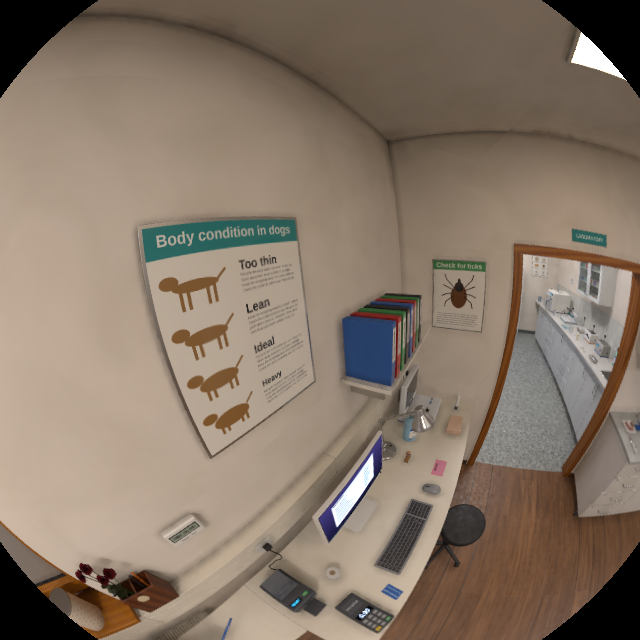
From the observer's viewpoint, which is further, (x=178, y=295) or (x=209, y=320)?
(x=209, y=320)

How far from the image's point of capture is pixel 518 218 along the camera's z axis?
3.563ft

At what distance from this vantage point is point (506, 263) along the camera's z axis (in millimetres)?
1243

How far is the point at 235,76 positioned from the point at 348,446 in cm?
169.4

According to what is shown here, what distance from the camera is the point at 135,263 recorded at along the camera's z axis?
38.2cm

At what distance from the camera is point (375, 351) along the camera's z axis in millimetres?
996

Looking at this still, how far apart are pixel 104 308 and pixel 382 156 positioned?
5.855 ft

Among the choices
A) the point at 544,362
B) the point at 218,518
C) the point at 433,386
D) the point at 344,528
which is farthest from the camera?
the point at 544,362

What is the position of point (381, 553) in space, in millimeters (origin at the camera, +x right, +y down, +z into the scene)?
(284, 1077, 670)

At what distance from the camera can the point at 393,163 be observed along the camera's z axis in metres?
1.482

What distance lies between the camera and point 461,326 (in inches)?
61.96

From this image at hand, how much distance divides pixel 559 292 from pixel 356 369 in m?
5.026

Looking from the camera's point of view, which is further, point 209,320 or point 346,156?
point 346,156

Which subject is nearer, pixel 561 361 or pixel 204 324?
pixel 204 324

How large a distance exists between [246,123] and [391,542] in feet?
5.798

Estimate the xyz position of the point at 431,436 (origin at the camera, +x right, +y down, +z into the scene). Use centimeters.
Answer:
(78.5, 82.0, 138.3)

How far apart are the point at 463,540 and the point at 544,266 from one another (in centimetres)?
587.4

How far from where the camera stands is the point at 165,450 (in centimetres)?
44.9

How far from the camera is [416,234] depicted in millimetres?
1588

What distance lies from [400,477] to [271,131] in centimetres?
178.0

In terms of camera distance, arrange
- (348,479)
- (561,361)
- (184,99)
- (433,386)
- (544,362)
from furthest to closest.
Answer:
(544,362), (561,361), (433,386), (348,479), (184,99)

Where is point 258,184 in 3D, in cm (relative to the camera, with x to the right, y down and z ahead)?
(-18.7, -41.2, 61.6)

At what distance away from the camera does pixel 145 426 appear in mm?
411
